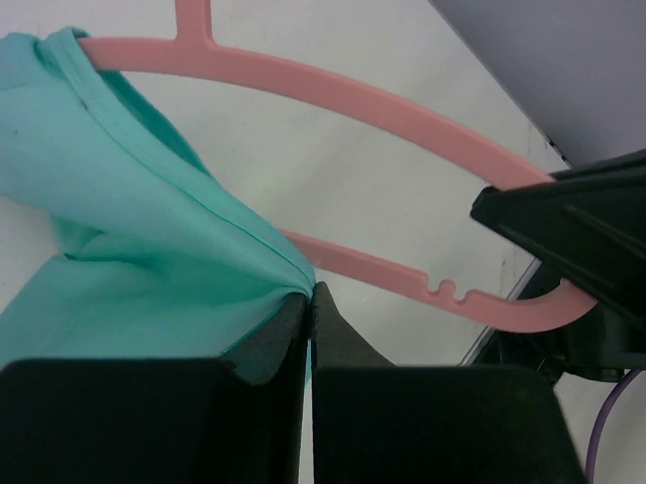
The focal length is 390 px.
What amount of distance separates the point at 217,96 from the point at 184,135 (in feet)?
0.197

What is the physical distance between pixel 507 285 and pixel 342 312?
0.230 meters

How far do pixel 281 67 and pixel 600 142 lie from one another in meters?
0.581

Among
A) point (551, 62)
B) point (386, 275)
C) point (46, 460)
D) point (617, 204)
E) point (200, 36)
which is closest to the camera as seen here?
point (46, 460)

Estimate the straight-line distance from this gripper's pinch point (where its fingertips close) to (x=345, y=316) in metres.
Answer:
0.292

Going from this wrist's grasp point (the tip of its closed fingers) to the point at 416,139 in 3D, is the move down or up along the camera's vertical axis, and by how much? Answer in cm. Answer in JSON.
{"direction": "up", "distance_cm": 7.2}

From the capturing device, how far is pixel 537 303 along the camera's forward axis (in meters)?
0.192

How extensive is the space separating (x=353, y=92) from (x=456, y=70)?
0.450 m

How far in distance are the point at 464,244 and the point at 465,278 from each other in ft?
0.144

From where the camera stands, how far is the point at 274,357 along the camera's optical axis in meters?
0.081

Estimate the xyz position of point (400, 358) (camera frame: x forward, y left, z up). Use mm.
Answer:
(444, -80, -128)

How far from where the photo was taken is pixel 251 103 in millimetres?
445

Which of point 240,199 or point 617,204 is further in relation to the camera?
point 240,199

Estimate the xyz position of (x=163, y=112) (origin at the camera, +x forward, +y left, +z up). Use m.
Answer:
(0.412, 0.175, 0.140)

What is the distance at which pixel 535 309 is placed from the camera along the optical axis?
0.193 m

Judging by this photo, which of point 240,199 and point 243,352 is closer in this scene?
point 243,352

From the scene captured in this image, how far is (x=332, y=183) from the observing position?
0.458 m

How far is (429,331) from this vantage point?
1.516 ft

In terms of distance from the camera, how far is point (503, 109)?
56.5cm

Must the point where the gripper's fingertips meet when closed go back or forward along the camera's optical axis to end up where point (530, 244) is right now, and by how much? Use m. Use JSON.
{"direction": "forward", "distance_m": 0.025}

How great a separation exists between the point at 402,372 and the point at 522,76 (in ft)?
2.211

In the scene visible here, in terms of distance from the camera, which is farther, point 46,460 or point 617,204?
point 617,204

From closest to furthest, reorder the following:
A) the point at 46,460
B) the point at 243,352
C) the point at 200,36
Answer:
the point at 46,460 → the point at 243,352 → the point at 200,36

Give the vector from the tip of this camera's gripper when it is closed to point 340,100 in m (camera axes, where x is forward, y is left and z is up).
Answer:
(0.027, -0.013, 0.089)

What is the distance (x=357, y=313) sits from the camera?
43.8cm

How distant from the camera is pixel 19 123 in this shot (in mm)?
197

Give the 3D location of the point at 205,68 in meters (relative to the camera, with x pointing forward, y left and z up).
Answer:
(0.185, 0.059, 0.084)
